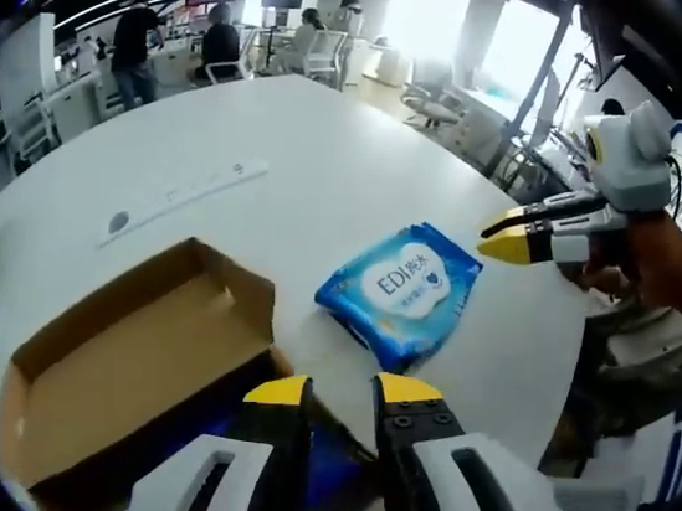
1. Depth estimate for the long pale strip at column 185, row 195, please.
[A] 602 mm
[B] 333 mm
[B]
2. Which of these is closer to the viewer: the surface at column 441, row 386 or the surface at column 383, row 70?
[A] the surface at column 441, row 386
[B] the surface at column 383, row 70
[A]
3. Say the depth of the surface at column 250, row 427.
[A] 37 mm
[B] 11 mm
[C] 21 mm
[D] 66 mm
[D]
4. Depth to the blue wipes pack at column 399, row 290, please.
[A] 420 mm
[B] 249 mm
[B]
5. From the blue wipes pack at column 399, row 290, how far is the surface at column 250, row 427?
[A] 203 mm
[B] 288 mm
[A]
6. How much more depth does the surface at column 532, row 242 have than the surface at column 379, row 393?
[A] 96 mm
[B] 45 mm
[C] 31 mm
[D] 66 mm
[D]
